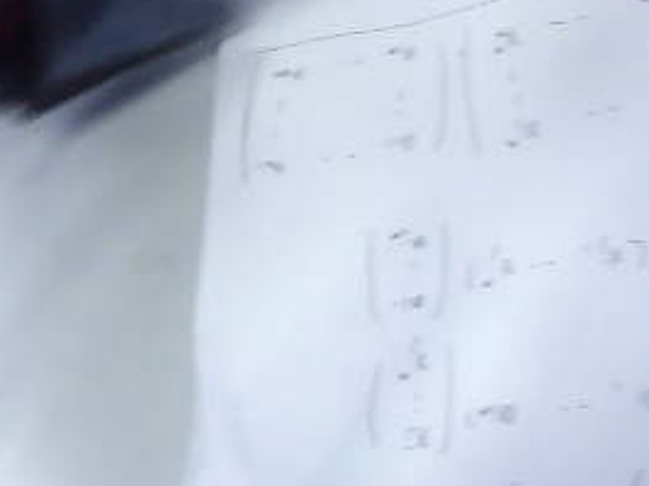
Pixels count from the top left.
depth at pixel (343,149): 35.5 cm.
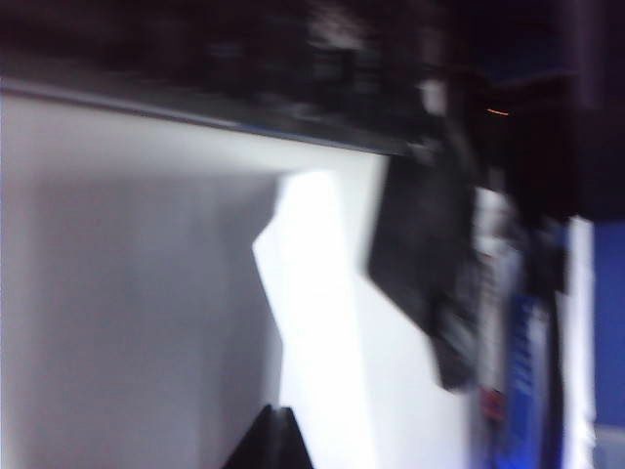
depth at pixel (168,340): 17.5 cm.
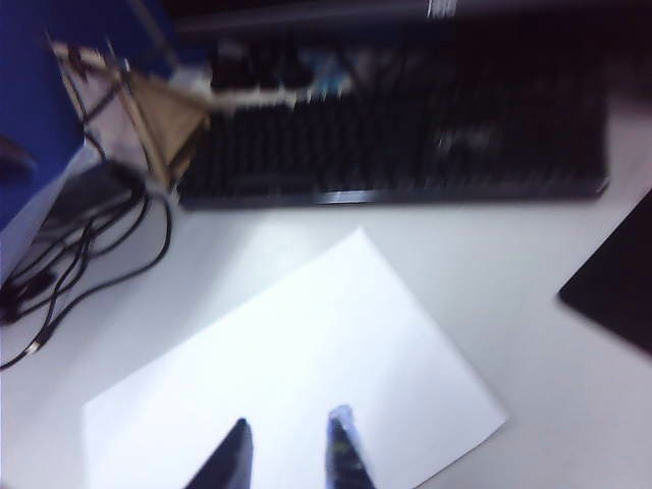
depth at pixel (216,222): 51.5 cm.
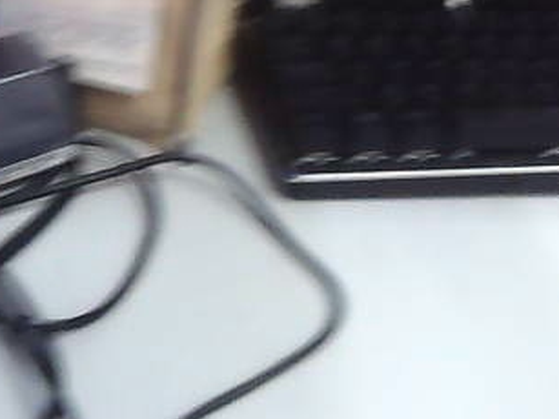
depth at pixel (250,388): 27.9 cm.
